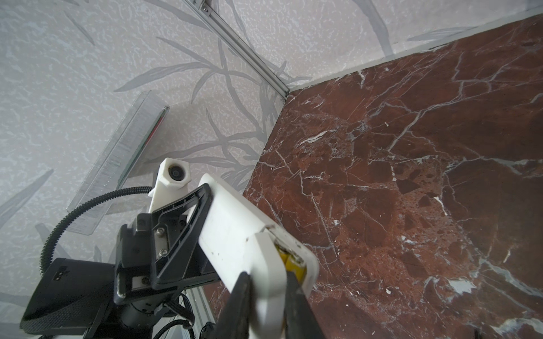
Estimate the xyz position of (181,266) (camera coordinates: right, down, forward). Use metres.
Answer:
(-0.071, 0.076, 0.163)

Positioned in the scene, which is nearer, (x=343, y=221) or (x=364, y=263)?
(x=364, y=263)

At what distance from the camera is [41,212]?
0.472 metres

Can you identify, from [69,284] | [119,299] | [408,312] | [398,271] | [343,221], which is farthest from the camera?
[343,221]

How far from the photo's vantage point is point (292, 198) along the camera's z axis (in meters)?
0.482

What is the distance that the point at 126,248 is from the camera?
16.8 cm

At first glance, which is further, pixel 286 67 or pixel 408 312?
pixel 286 67

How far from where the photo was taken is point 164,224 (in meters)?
0.185

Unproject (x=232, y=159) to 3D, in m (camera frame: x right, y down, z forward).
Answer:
(-0.121, -0.039, 0.724)

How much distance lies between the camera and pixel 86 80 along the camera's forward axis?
0.484m

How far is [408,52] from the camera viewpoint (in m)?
0.402

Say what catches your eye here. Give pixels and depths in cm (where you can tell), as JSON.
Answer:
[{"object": "yellow battery", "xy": [289, 260]}, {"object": "white remote", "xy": [232, 223], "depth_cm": 13.5}]

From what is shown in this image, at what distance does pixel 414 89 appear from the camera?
359 mm

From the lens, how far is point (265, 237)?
102 millimetres

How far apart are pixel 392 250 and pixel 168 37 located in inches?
28.71

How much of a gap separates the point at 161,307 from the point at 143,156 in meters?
0.483

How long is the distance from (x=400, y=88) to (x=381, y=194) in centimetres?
21.2

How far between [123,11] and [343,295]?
79.1cm
